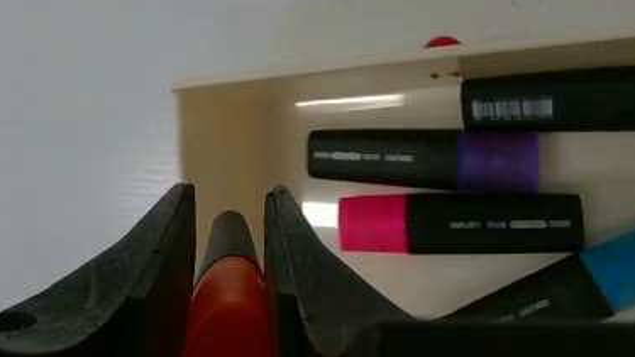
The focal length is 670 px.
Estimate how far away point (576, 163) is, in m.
0.285
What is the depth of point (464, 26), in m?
0.311
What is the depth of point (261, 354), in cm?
11.6
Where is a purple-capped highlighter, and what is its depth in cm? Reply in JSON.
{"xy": [407, 158], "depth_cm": 30.2}
